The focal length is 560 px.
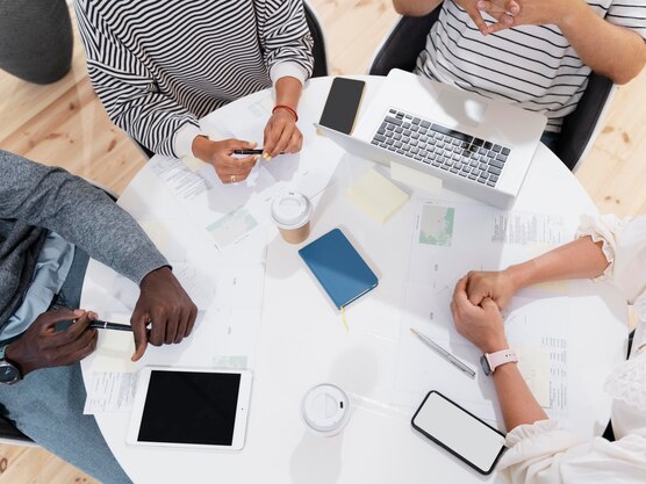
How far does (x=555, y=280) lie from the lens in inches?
44.0

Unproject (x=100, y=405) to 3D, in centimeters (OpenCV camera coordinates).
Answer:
(-43, 31, 107)

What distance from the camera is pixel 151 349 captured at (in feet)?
3.67

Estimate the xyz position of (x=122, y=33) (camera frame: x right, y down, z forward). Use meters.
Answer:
(-0.45, -0.47, 1.26)

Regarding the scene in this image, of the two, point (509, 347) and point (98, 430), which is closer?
point (509, 347)

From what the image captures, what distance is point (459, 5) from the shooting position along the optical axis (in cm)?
120

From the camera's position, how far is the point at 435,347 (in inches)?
42.0

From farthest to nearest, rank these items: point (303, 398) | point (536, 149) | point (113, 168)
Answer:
point (113, 168) > point (536, 149) > point (303, 398)

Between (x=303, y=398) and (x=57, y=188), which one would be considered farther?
(x=57, y=188)

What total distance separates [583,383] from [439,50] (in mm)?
875

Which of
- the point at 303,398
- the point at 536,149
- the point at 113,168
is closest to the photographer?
the point at 303,398

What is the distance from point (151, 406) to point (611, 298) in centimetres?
92

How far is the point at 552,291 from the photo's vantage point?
111cm

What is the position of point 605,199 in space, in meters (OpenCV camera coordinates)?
(1.05, -0.16, 2.06)

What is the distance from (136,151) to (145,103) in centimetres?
94

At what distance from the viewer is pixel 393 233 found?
119 centimetres

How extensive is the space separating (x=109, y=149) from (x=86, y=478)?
1.24 m

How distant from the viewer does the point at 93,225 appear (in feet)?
3.96

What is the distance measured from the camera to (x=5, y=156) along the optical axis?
121 centimetres

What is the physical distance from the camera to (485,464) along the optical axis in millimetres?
961

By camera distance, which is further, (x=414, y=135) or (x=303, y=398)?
(x=414, y=135)

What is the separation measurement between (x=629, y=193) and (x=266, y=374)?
1649 mm

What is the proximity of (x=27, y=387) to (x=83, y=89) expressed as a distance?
1546mm
